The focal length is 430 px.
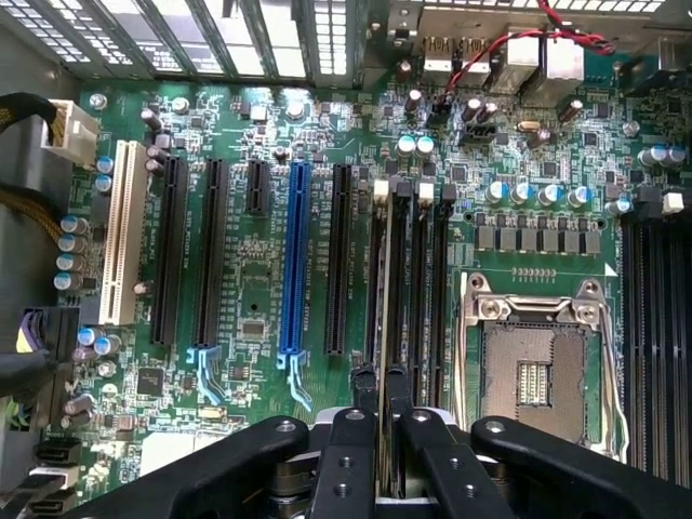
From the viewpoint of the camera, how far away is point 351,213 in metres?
0.209

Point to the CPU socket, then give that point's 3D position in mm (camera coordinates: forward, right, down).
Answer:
[530,373], at (201, 88, 52)

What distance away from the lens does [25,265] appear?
0.192 metres

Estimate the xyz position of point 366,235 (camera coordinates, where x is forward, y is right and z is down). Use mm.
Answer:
(208, 10, -14)

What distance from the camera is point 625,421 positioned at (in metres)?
0.195

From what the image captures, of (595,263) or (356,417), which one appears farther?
(595,263)

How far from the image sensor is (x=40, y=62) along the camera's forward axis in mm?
196

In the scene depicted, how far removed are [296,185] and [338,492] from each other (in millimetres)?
149

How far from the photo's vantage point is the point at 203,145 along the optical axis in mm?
212

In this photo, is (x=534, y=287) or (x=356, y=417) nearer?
(x=356, y=417)

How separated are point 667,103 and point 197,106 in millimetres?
240

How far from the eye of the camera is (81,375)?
20.2cm

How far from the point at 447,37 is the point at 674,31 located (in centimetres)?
10.0

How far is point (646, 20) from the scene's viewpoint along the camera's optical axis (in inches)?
7.21

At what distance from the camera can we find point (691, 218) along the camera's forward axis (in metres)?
0.194

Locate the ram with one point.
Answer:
(385, 324)

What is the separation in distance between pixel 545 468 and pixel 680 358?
163 mm

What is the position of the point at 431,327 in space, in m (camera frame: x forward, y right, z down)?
(0.201, 0.041, 0.030)
